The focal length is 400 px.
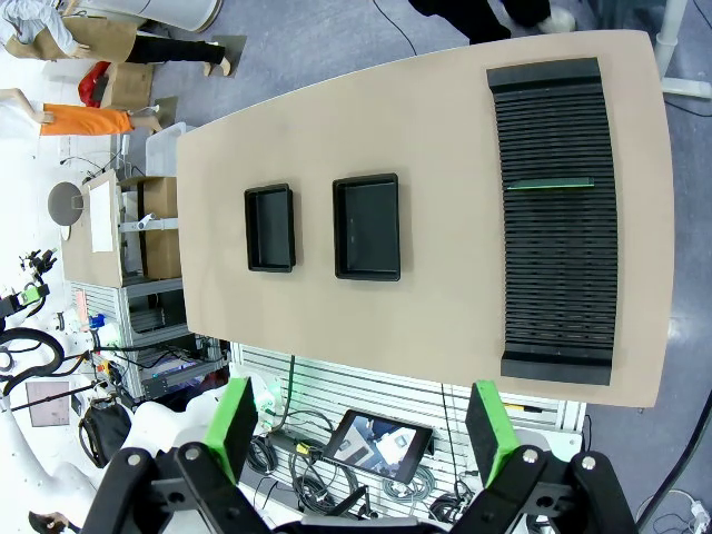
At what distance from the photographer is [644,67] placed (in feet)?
1.416

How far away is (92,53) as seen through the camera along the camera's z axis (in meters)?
1.494

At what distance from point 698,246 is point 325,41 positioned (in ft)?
6.143

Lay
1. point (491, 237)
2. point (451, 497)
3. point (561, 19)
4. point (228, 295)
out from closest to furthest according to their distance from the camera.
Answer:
1. point (491, 237)
2. point (451, 497)
3. point (228, 295)
4. point (561, 19)

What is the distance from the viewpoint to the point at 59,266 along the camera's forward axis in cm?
249.3

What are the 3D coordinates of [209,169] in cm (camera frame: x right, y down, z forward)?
(-39.2, -28.9, 99.7)

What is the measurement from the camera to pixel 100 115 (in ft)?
7.156

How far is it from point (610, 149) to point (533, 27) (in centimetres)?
110.1

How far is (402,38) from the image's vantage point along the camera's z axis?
1518 millimetres

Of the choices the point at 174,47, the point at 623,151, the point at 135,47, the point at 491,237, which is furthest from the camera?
the point at 174,47

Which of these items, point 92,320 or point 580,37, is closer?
point 580,37

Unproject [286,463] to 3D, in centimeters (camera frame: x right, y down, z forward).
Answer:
(-23.0, 61.9, 121.6)

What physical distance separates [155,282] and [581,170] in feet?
6.962

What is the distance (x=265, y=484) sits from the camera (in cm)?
131.0

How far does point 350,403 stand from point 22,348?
2396 millimetres

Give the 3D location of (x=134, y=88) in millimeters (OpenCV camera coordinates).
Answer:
(-1780, -1517, 2606)

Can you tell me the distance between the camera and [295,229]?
0.851 metres

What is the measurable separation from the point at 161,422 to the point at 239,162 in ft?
2.281

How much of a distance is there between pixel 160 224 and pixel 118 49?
3.279 feet

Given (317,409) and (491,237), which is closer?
(491,237)

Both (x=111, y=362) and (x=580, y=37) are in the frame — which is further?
(x=111, y=362)

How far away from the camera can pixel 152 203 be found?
7.020 ft

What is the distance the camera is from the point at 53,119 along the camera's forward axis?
187.6 cm
